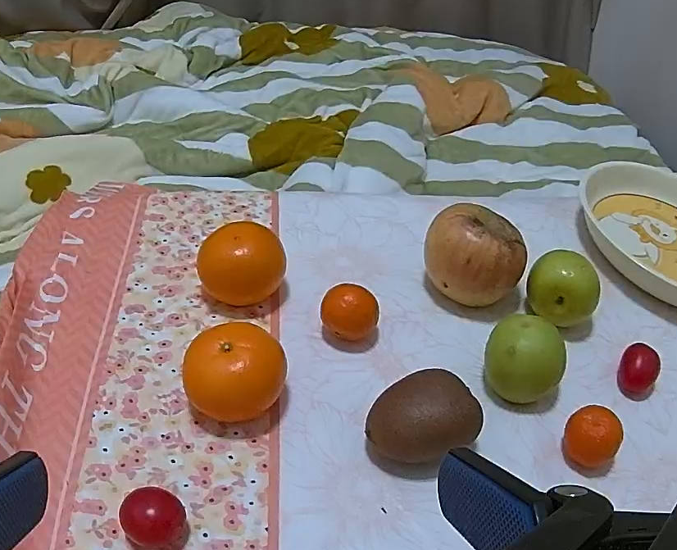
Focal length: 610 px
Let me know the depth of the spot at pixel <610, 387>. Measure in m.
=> About 0.38 m from the camera.
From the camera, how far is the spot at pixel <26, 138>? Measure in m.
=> Around 0.86 m.
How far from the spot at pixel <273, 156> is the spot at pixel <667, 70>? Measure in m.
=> Just about 0.94 m.
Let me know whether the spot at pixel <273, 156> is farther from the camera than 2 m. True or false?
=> False
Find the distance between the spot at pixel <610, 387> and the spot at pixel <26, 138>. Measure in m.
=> They're about 0.88 m apart.
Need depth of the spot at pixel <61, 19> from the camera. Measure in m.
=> Approximately 1.30 m.
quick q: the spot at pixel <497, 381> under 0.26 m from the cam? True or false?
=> False
